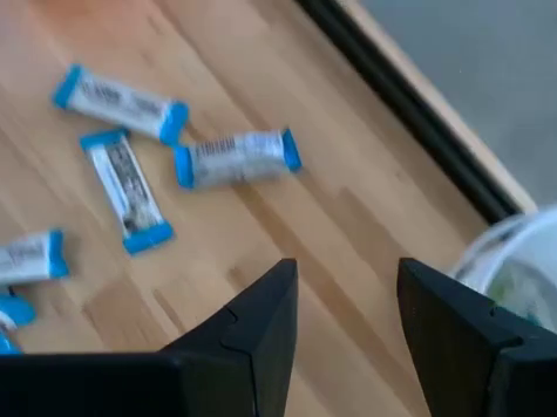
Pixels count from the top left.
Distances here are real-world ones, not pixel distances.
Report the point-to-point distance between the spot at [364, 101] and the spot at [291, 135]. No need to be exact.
Close to 71 mm.
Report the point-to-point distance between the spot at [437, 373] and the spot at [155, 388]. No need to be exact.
Close to 62 mm.
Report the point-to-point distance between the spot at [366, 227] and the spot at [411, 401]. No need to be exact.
Close to 129 mm.
